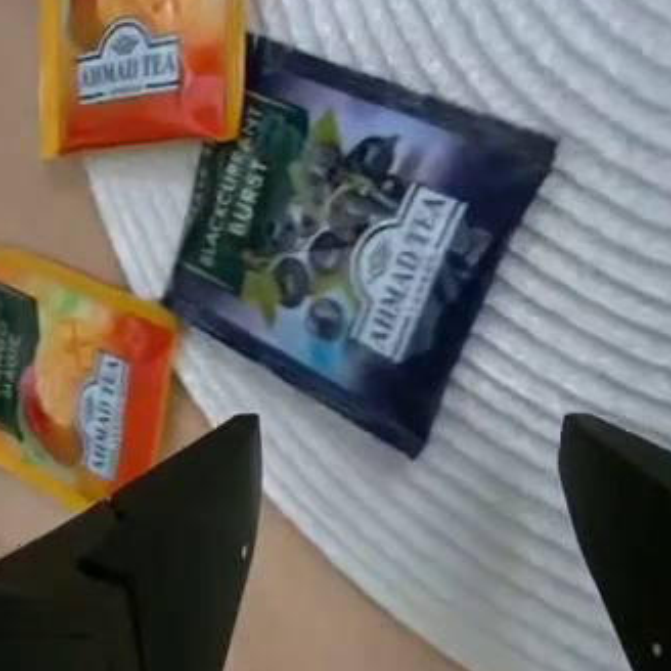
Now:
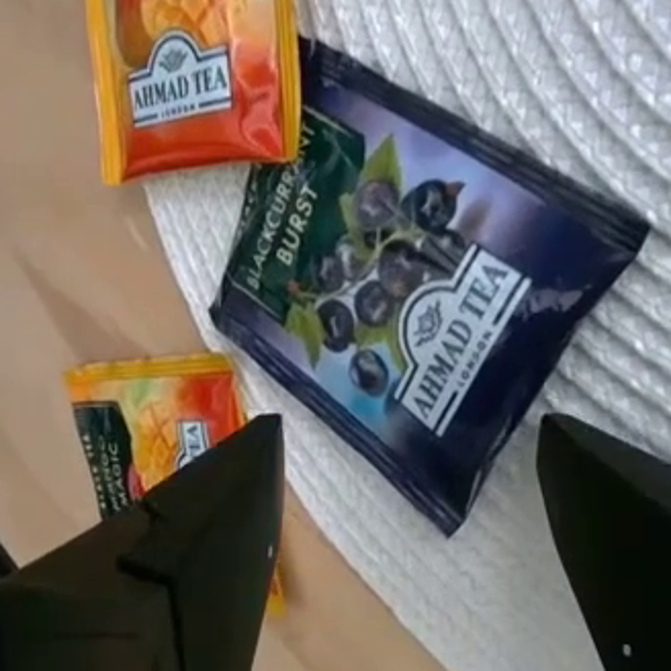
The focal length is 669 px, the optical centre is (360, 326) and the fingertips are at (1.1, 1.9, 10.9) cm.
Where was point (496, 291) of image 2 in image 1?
[436, 219]
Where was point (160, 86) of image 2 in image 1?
[109, 67]
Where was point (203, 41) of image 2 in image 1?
[155, 30]
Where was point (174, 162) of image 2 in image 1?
[118, 139]
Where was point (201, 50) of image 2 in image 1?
[153, 37]
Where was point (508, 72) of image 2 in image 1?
[430, 46]
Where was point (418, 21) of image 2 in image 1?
[354, 6]
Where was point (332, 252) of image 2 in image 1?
[283, 215]
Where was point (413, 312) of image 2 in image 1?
[363, 253]
